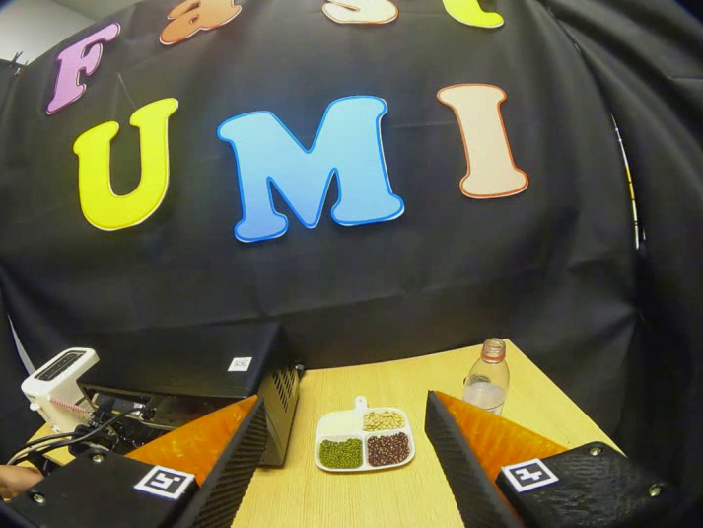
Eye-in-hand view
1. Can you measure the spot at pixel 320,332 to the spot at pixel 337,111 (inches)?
20.1
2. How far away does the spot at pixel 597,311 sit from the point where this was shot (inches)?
23.0
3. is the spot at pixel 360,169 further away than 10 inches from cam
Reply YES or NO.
YES
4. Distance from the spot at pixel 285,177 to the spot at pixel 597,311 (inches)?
31.0
